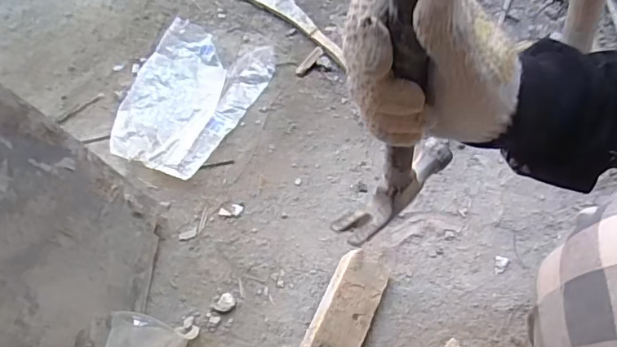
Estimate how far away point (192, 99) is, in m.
0.71
